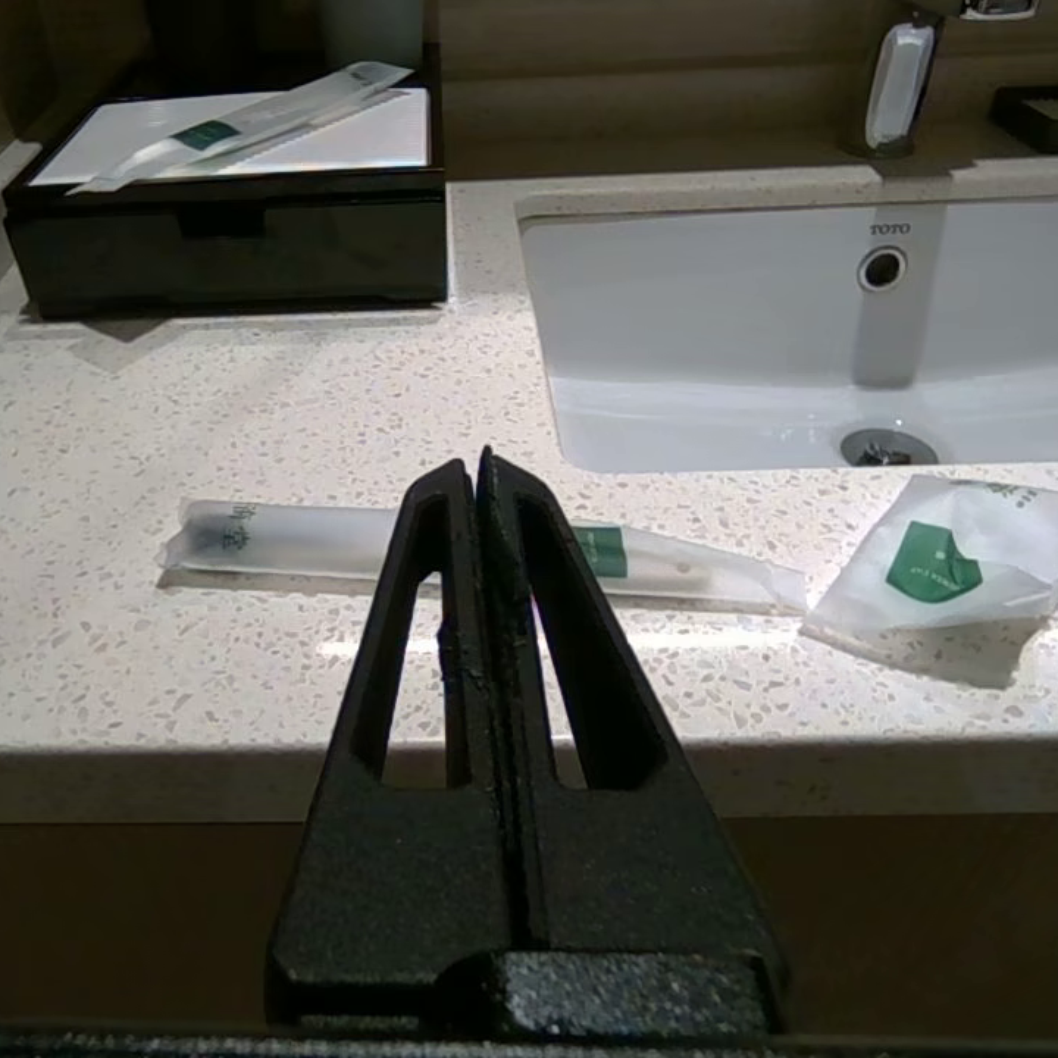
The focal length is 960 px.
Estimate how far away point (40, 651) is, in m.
0.311
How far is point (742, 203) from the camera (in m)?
0.597
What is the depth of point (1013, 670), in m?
0.281
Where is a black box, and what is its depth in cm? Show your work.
Position in the image: (287, 240)
Opposite edges: (5, 203), (443, 174)
Size in the image = √((443 − 5)² + (203 − 174)²) = 439 px
Physical size ≈ 21.0 cm
Distance = focal length × physical size ÷ size in the image = 960 × 21.0 ÷ 439 = 45.9 cm
